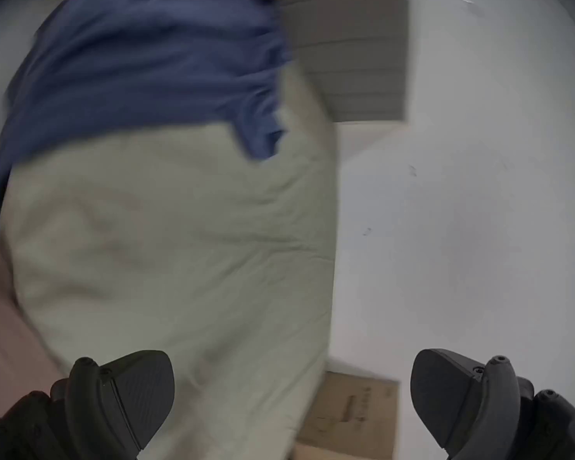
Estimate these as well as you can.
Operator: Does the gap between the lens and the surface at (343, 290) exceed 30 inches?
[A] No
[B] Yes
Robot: B
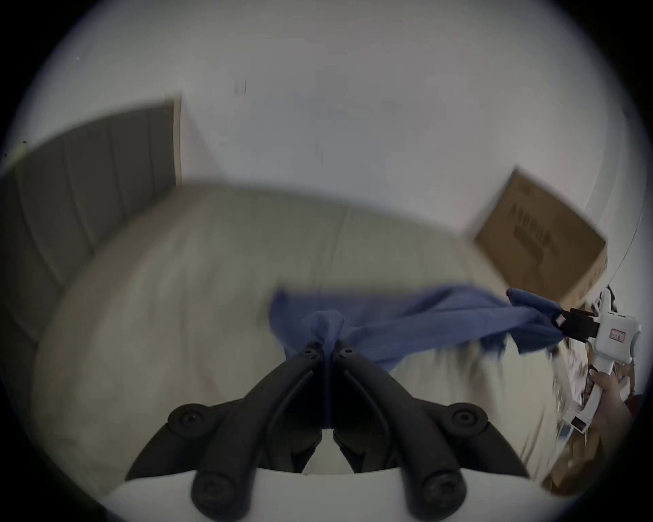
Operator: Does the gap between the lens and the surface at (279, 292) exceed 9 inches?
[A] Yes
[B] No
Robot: A
